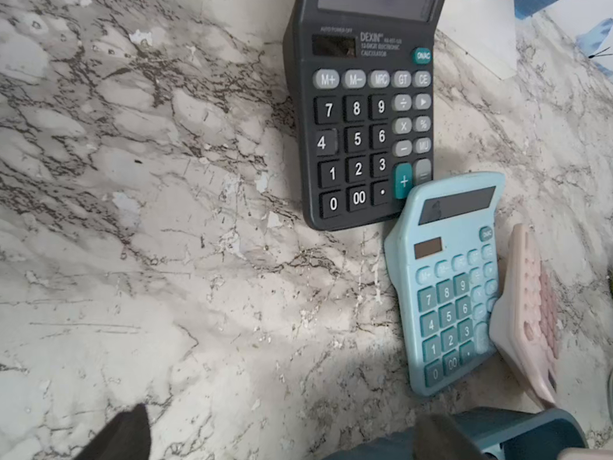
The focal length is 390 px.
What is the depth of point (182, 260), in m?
0.210
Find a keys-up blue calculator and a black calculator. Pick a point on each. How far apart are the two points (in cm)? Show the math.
Keys-up blue calculator: at (439, 247), depth ~ 29.0 cm
Black calculator: at (357, 42), depth ~ 23.3 cm
Difference across the image ~ 13.9 cm
Depth difference = 29.0 - 23.3 = 5.7 cm
Distance = sqrt(difference across the image**2 + depth difference**2) = sqrt(13.9**2 + 5.7**2) = 15.0 cm
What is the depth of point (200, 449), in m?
0.200
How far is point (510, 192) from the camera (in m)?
0.412
